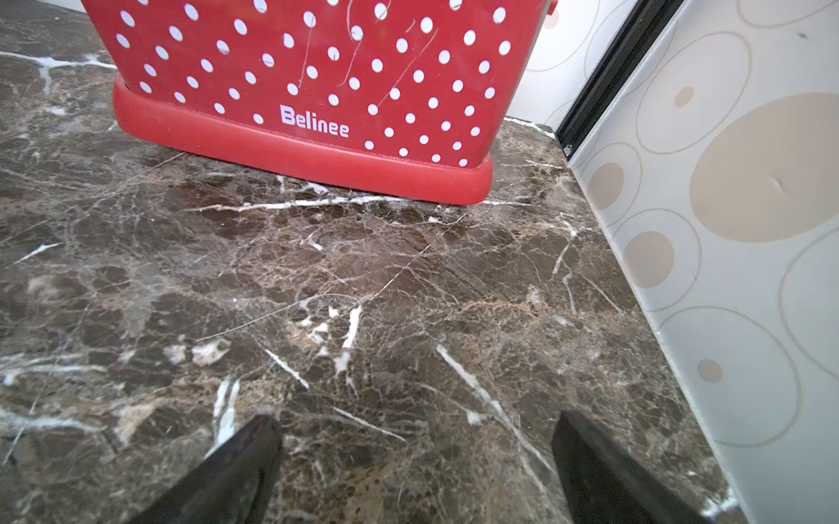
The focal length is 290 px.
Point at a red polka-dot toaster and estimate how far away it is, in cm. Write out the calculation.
Position in the image: (354, 93)
Edges: (113, 102), (509, 102)
Size in the image = 509 − 113 = 396 px
Real size ≈ 25.9 cm
Distance = focal length × real size ÷ size in the image = 290 × 25.9 ÷ 396 = 19.0 cm
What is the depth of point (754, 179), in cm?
23.8
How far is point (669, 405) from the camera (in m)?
0.20
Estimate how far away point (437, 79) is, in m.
0.17
